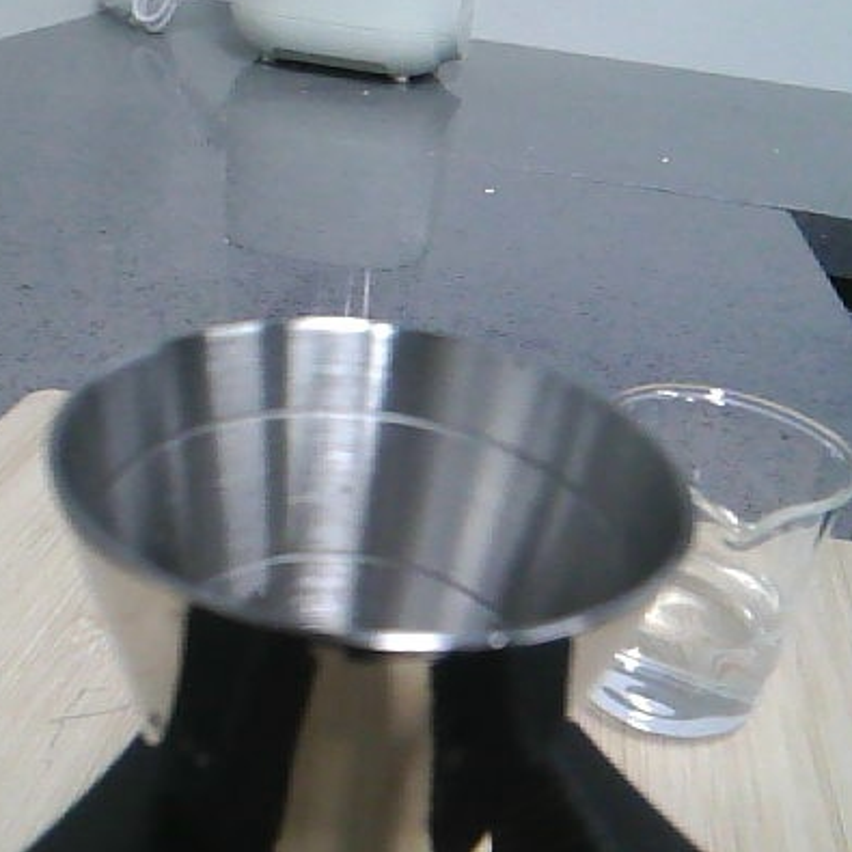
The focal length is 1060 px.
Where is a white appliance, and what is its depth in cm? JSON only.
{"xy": [344, 24], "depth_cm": 90.1}
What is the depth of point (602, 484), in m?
0.097
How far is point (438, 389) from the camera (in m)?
0.106
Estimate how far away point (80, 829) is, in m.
0.084
